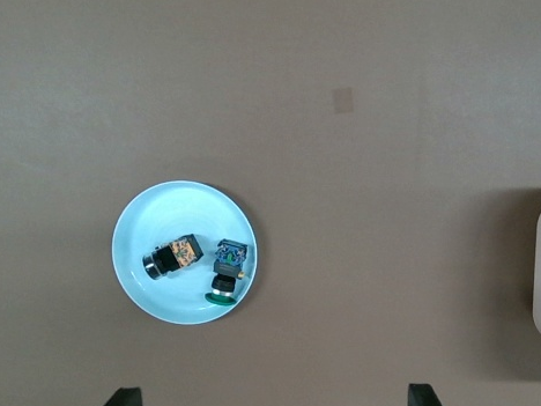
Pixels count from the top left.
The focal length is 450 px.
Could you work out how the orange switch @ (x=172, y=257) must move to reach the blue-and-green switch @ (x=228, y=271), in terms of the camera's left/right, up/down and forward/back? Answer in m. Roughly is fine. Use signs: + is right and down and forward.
[0.07, 0.02, 0.00]
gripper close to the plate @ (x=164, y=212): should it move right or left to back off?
right
